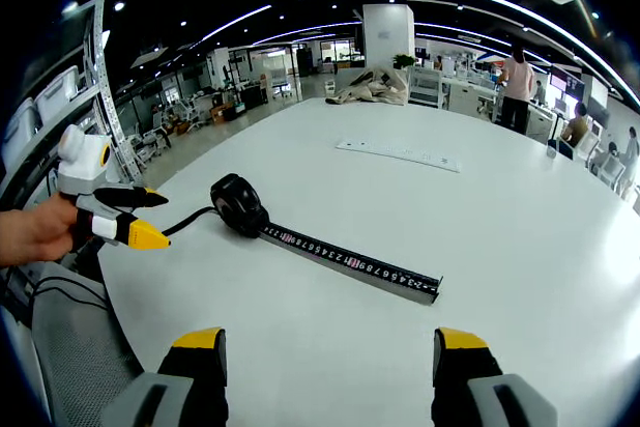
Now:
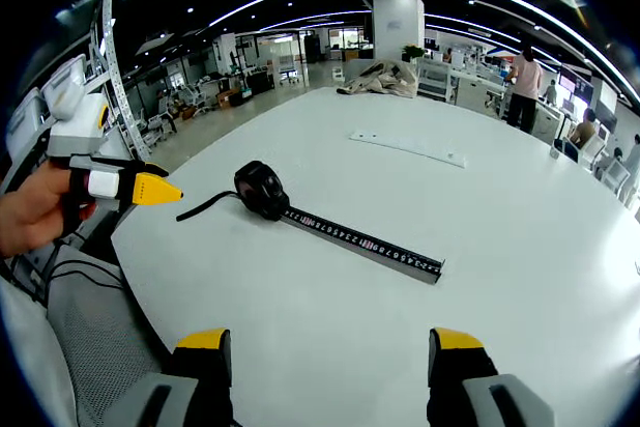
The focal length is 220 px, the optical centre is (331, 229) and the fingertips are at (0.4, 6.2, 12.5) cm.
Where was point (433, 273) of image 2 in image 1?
[429, 293]
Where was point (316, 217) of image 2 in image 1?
[296, 233]
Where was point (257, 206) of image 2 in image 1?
[234, 223]
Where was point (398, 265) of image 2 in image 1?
[389, 285]
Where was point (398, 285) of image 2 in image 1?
[390, 305]
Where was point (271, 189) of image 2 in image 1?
[247, 203]
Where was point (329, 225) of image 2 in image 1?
[311, 242]
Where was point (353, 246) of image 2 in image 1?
[338, 265]
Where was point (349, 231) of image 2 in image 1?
[332, 248]
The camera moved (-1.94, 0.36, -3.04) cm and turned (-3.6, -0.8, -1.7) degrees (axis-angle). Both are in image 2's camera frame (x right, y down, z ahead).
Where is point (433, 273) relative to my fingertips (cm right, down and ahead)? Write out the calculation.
In image 1: (429, 293)
Lens distortion: small
Corrected for the turn = (429, 293) rotated by (3.6, 0.8, 1.7) degrees = (429, 281)
Parallax in y = 281 - 273 = 8 px, too small to triangulate
Estimated depth ≈ 24.5 cm
Right of the camera ≈ 12.6 cm
Down from the camera ≈ 5.5 cm
From the fingertips = (right, down, depth) - fingertips = (12.6, 5.5, 24.5) - (0.4, 6.2, 12.5) = (12.2, -0.7, 12.0) cm
Between the fingers? no
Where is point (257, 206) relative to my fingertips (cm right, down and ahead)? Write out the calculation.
In image 1: (234, 223)
Lens distortion: too large to triangulate
Estimated depth ≈ 33.9 cm
Right of the camera ≈ -11.9 cm
Down from the camera ≈ -3.6 cm
From the fingertips = (right, down, depth) - fingertips = (-11.9, -3.6, 33.9) - (0.4, 6.2, 12.5) = (-12.3, -9.8, 21.4) cm
Between the fingers? no
